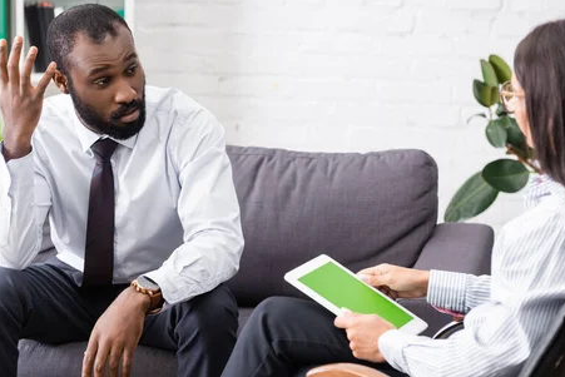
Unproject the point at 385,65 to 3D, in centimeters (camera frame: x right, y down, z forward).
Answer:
(37, -44, 358)

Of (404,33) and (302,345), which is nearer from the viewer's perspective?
(302,345)

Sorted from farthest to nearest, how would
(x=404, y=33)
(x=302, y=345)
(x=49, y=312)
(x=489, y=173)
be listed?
(x=404, y=33) > (x=489, y=173) > (x=49, y=312) > (x=302, y=345)

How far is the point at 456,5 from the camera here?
3.54m

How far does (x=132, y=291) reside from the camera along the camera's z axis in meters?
2.06

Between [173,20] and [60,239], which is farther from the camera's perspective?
[173,20]

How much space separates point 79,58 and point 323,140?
1527mm

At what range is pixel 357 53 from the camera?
141 inches

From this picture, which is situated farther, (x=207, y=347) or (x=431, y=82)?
(x=431, y=82)

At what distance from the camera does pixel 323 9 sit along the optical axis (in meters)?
3.56

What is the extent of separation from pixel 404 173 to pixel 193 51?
1.24m

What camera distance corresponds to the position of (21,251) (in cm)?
225

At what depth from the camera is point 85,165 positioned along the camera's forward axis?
2379 millimetres

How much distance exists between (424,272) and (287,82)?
5.67ft

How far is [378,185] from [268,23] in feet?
3.82

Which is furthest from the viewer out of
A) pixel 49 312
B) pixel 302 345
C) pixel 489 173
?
pixel 489 173

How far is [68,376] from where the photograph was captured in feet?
7.37

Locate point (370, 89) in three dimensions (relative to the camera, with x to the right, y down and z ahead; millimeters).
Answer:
(317, -358, 3604)

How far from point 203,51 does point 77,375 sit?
165 cm

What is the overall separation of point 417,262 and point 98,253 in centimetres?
81

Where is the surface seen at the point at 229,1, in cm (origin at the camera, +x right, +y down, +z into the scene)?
(-19, -67, 357)

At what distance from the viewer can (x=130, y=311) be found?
2008mm

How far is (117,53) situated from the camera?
2.24 m
